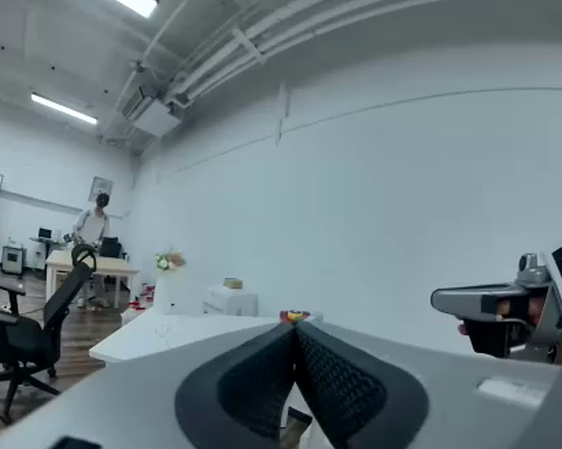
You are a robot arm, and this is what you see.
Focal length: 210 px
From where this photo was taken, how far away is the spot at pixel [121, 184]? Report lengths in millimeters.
around 4515 mm
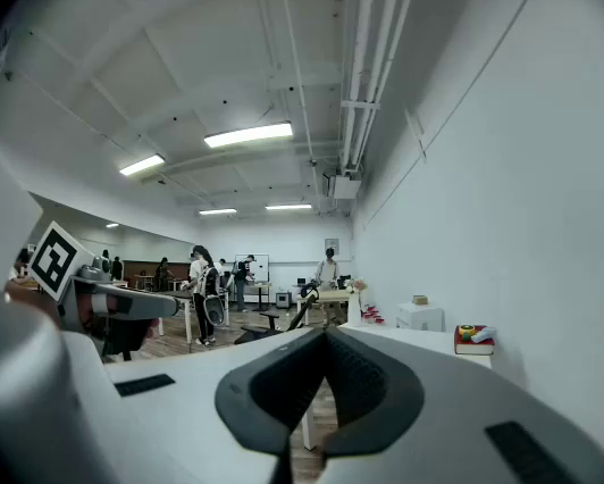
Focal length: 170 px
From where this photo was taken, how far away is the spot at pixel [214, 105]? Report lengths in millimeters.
around 2378 mm
